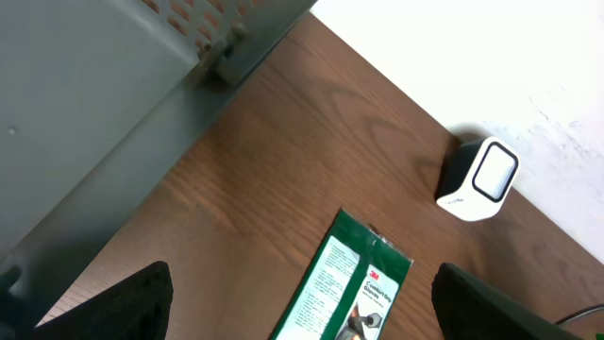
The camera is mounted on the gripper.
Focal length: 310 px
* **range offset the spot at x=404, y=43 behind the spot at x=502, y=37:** 0.071m
